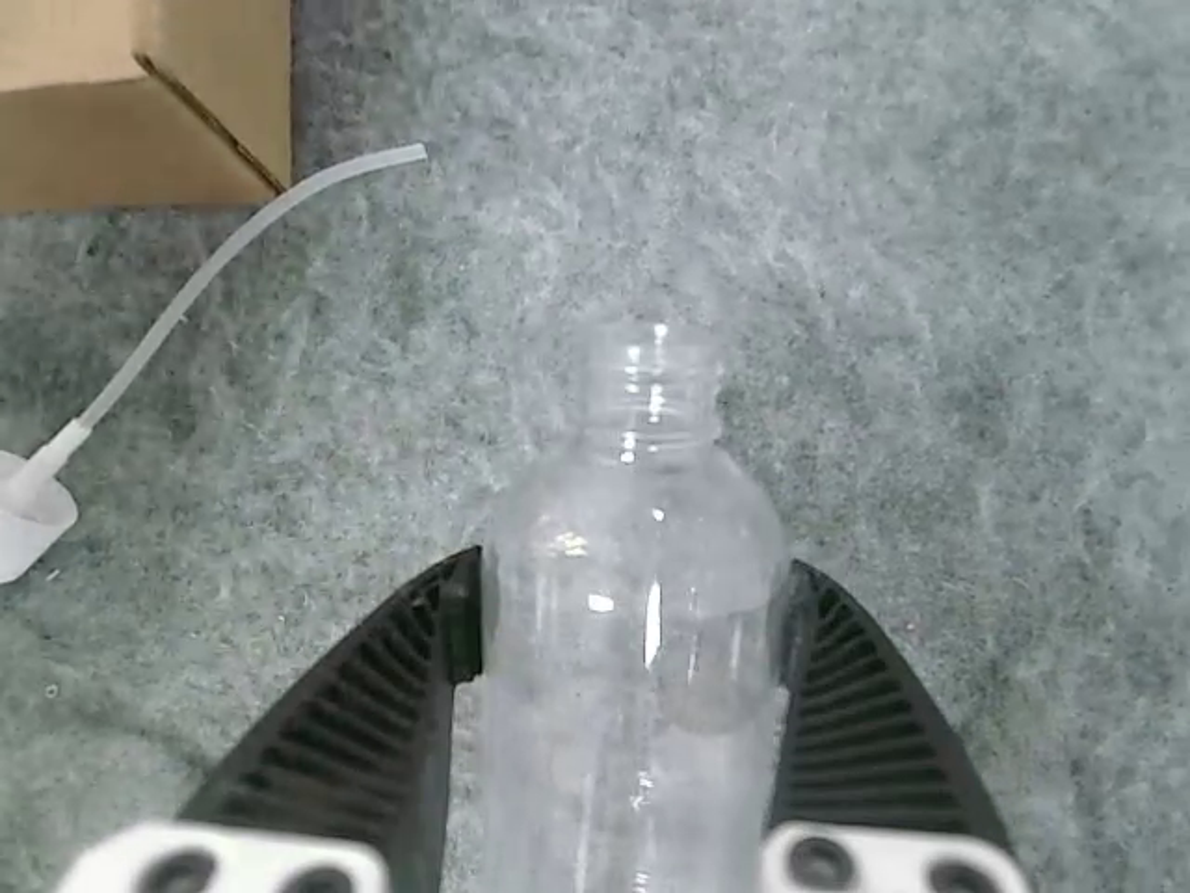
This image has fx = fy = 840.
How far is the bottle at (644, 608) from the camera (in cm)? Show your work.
Actual size: about 4.3 cm
Endpoints: (483, 606), (768, 611)
Size in pixels = sqrt((768 - 483)^2 + (611 - 606)^2) = 285 px
Distance from the camera = focal length * actual size / size in pixels = 840 * 4.3 / 285 = 12.7 cm
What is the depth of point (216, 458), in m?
0.175
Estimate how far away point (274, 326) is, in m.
0.176
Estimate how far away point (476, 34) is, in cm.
18.1
